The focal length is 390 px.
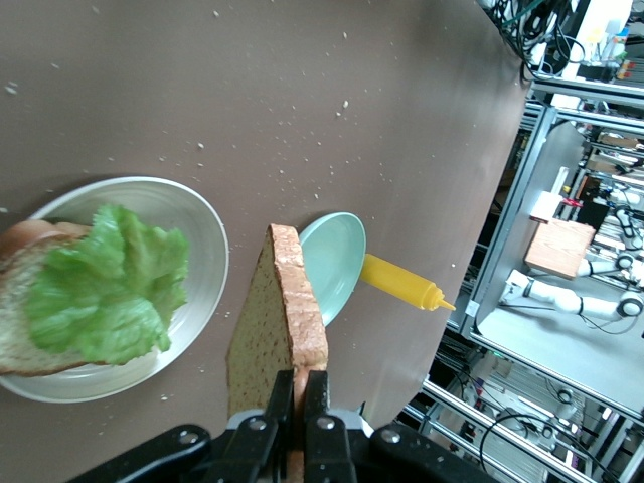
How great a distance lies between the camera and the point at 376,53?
52.2cm

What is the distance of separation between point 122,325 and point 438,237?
2.890ft

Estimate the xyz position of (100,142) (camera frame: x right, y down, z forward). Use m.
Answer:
(-0.168, -0.077, 0.288)

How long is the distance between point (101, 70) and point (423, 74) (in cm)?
51.8

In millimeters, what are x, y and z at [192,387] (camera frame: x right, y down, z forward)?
(-162, 173, 472)

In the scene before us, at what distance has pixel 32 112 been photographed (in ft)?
0.82

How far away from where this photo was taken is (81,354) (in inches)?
12.01

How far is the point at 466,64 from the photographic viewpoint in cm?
77.6

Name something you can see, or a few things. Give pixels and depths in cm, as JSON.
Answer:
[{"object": "bread slice", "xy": [25, 337], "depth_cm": 26.0}, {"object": "plate", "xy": [196, 215], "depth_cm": 36.5}, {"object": "lettuce", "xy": [102, 287], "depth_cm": 28.5}]

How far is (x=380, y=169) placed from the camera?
64.8cm

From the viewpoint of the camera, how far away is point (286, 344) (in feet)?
0.54

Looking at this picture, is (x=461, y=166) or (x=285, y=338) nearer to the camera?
(x=285, y=338)

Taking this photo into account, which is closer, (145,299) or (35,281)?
(35,281)

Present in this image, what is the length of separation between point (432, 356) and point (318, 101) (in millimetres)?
1370

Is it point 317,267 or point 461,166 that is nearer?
point 317,267

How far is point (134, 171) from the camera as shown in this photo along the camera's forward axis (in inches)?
12.49

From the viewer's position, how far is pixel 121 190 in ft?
0.99

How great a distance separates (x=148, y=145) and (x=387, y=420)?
1314mm
